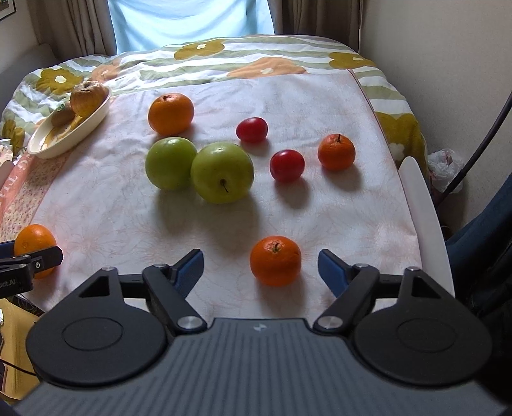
Between the bed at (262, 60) and the mandarin, the one more in the foreground is the mandarin.
A straight line from the mandarin at (275, 260) to the white bar at (422, 211) would be 5 inches long.
The white bar has a depth from the camera of 7 inches.
